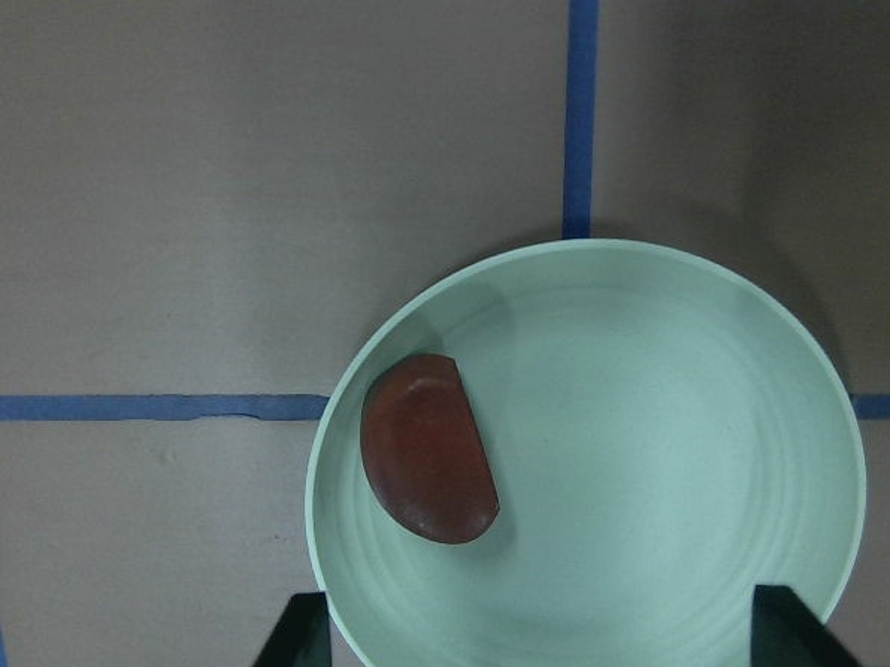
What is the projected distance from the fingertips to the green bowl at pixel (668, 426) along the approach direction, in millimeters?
103
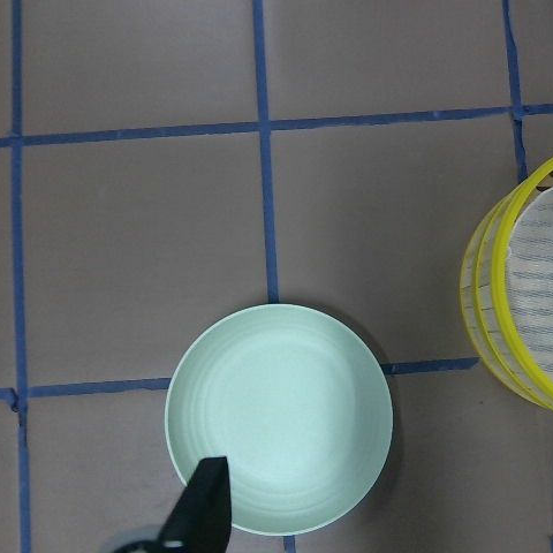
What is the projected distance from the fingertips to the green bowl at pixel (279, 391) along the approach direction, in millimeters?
324
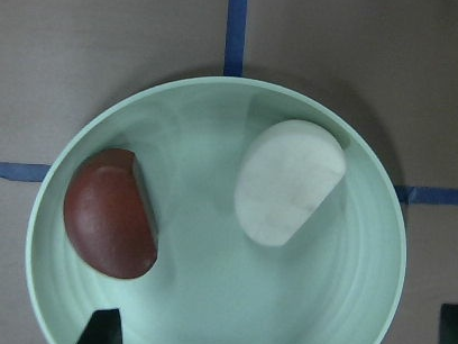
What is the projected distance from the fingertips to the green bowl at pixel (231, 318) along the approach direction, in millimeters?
137
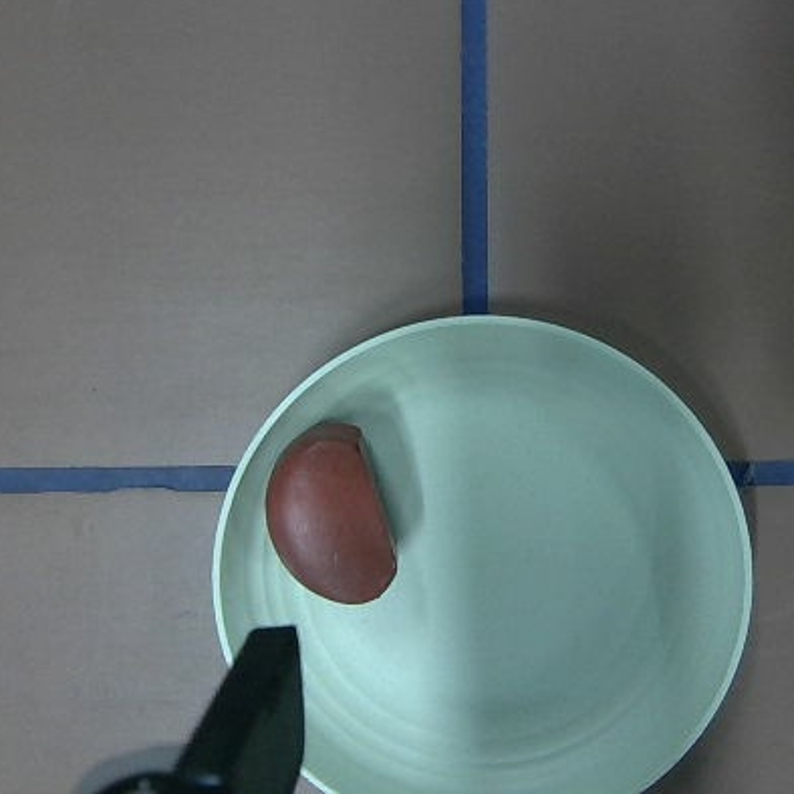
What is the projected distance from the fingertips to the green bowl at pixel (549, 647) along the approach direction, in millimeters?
200
